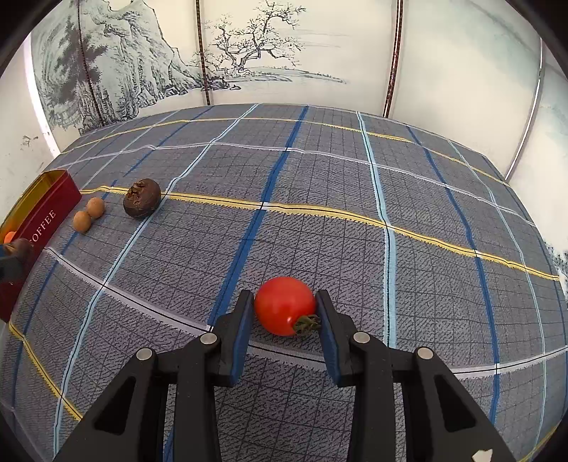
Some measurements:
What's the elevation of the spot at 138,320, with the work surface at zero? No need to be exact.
0 cm.
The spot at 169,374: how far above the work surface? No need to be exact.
5 cm.
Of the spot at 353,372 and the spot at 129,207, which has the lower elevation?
The spot at 129,207.
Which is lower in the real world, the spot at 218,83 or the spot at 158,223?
The spot at 158,223.
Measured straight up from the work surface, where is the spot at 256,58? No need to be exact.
10 cm.
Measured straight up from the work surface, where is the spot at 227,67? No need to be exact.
8 cm.
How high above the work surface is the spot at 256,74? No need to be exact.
5 cm.
